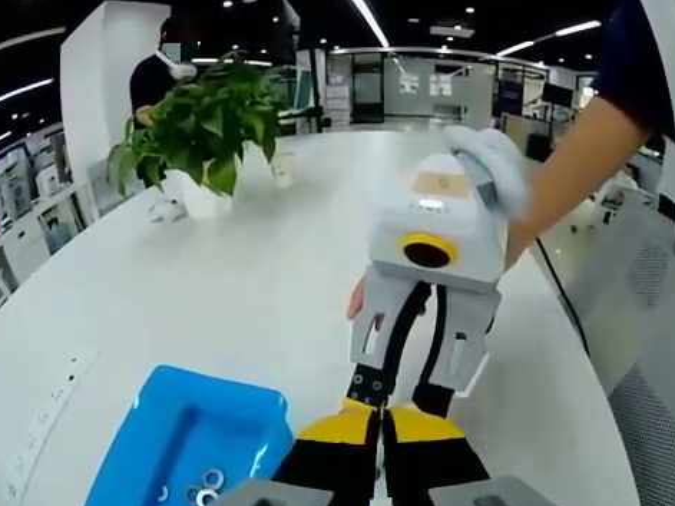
> In this picture, how far from the camera is the spot at [583, 70]? Roughly is fine. Reply in plain English.
The spot at [583, 70] sits about 3740 millimeters away.
> Guess how far the potted plant near [202, 135] is from the lens. Roughly is fine. Reply in plain English.
Depth: 478 millimeters.
> Farther one, the spot at [583, 336] or the spot at [184, 144]? Reply in plain English.
The spot at [184, 144] is farther.
> Depth to the spot at [477, 112], please. Roughly is fine. Reply in plain English.
The depth is 5106 millimeters.
> Looking at this photo, what's the depth of the spot at [520, 373]? Roughly is fine. Reply in plain English.
I'd say 223 millimeters.
> How far does the spot at [287, 382] lie from the point of view of this shot? Roughly is fine. Reply in plain English.
251 millimeters or so.
> Find the real distance, not the image one, between the spot at [520, 373] and the potted plant near [202, 135]. Roughly is fine. Reply in plain English.
Estimated: 582 millimeters.
> What is the true 3D distance from the spot at [184, 144] to the spot at [287, 382]? Roughly is fine. Reply in plain English.
About 445 millimeters, straight-line.
